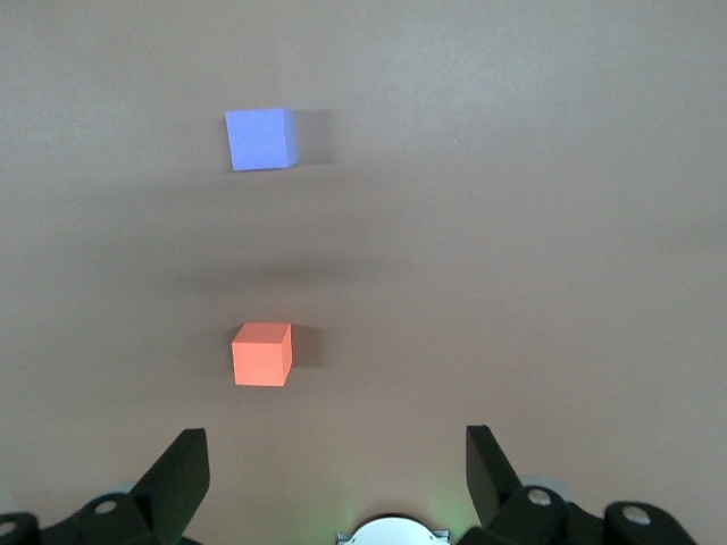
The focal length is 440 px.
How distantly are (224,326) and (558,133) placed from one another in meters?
0.48

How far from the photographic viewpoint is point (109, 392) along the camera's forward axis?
0.63 metres

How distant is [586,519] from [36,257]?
2.204 feet

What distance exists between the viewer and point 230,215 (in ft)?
1.77

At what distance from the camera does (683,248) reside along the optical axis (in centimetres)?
53.6

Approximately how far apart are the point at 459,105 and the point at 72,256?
1.701ft

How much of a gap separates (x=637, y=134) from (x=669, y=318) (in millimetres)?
245

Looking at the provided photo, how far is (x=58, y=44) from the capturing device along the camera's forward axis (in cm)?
48.3

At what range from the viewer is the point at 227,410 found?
0.64 meters

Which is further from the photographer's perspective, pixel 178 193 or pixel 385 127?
pixel 178 193

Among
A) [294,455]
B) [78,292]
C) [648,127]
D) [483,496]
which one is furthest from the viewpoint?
[294,455]

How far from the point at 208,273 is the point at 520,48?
453mm

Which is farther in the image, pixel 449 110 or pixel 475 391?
pixel 475 391

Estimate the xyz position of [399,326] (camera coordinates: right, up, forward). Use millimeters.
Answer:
(44, -69, 584)

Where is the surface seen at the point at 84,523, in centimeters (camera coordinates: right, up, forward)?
(-6.3, -5.6, 9.7)

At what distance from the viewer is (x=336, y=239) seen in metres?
0.55

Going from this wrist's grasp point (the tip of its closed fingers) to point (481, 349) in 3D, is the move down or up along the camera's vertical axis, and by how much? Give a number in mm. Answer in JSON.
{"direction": "down", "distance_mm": 41}

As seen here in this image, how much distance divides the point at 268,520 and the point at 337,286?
0.42 meters

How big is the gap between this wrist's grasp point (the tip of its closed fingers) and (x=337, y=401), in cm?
47.9

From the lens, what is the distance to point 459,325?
22.86 inches

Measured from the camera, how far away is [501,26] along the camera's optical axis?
1.520 ft

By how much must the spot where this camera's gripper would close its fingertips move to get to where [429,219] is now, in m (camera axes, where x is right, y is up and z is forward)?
(0.088, 0.126, 0.371)

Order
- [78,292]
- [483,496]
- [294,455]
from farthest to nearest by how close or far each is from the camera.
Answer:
[294,455] → [78,292] → [483,496]

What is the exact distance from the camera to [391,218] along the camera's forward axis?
1.759 feet

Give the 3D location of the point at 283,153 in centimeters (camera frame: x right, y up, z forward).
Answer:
(-8.6, 12.5, 45.6)

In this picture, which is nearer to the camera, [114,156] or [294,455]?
[114,156]

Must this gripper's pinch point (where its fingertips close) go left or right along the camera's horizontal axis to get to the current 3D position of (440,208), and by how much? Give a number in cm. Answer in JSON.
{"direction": "right", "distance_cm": 10.0}
